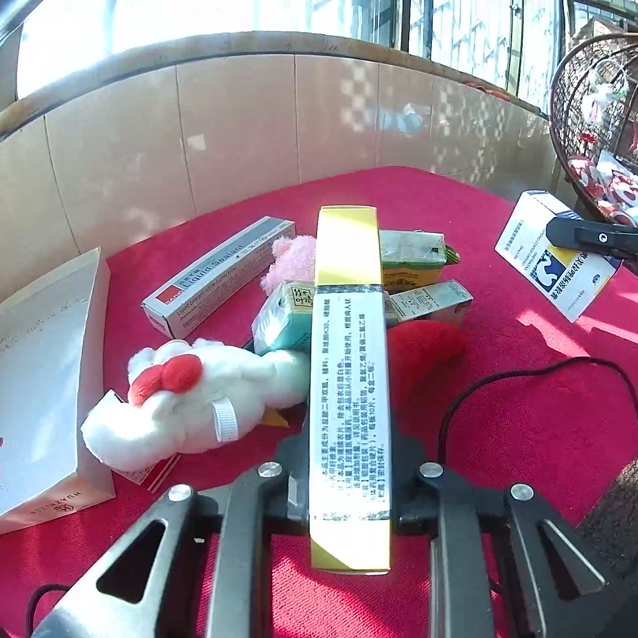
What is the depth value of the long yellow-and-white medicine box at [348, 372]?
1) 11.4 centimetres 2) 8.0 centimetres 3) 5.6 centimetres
2
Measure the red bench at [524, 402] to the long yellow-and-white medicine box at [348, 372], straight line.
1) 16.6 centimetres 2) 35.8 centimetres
1
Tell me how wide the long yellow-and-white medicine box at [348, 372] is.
2.1 centimetres
